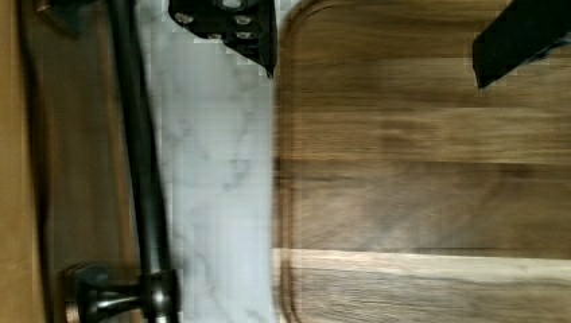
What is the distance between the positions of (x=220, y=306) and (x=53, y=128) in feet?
0.609

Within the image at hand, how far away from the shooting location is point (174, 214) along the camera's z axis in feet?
1.170

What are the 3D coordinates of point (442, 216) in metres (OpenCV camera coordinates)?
(0.118, 0.046, 0.327)

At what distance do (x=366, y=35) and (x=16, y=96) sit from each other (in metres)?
0.260

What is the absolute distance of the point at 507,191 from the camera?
1.073 feet

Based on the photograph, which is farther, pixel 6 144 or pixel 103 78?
pixel 103 78

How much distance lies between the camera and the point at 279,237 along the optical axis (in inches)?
13.09

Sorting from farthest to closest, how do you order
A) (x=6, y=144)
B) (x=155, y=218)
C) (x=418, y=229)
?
(x=418, y=229)
(x=155, y=218)
(x=6, y=144)

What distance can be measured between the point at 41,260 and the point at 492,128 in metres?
0.329

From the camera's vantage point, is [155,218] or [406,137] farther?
[406,137]

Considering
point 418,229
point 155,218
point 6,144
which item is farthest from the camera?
point 418,229

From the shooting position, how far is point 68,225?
0.874ft

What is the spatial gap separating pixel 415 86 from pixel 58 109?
0.268 metres

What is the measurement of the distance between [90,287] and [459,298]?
0.858 ft

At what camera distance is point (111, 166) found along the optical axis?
342 mm

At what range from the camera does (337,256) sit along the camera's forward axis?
328 millimetres

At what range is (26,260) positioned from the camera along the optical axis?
23.1cm

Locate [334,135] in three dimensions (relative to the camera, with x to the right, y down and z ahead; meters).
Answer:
(0.036, -0.018, 0.343)

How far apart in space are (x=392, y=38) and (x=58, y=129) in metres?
0.265

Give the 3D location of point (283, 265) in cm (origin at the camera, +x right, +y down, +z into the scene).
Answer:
(-0.6, 8.6, 32.9)

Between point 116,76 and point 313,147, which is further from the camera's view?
point 313,147

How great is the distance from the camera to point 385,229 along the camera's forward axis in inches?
12.93

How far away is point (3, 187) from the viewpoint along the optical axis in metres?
0.237
